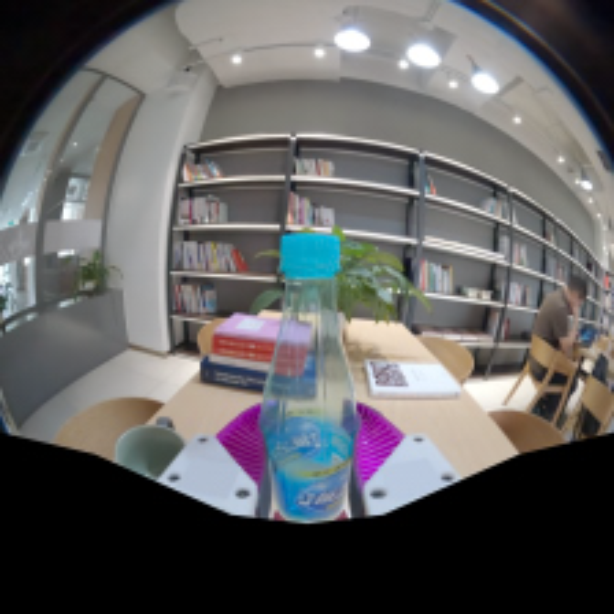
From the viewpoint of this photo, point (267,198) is 2.02 m away.
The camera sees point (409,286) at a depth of 0.65 m.
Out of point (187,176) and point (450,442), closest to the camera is point (450,442).
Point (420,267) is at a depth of 1.87 m.
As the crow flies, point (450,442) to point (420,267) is 1.80 m.
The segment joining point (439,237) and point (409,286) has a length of 1.73 m.
